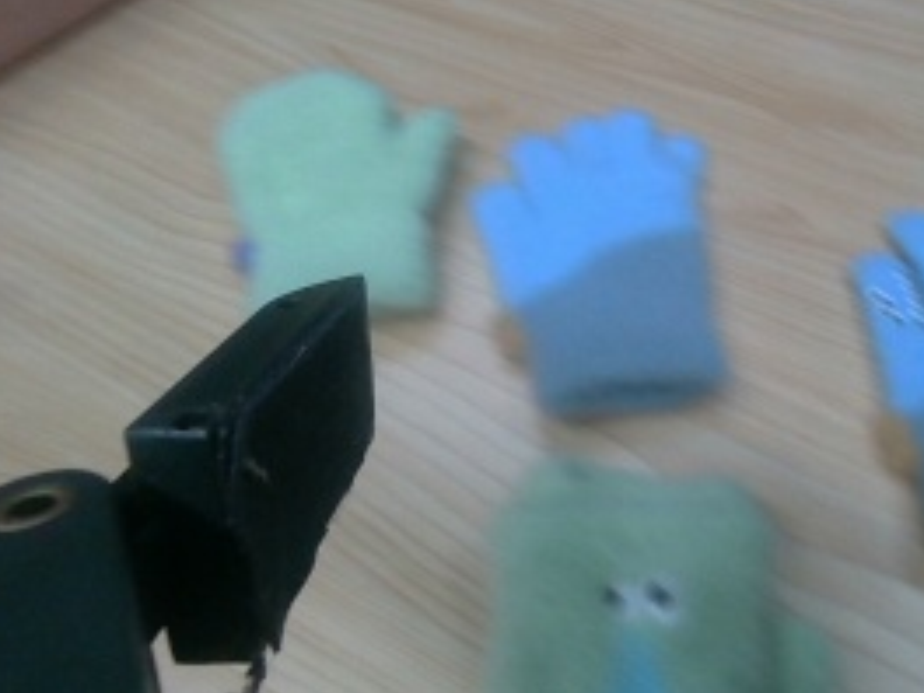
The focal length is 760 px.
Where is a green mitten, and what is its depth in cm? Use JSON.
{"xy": [638, 621], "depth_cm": 17.5}
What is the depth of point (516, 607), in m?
0.178
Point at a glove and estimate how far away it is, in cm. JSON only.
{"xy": [589, 229], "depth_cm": 26.1}
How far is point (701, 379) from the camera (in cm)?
21.8
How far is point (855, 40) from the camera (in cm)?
34.0
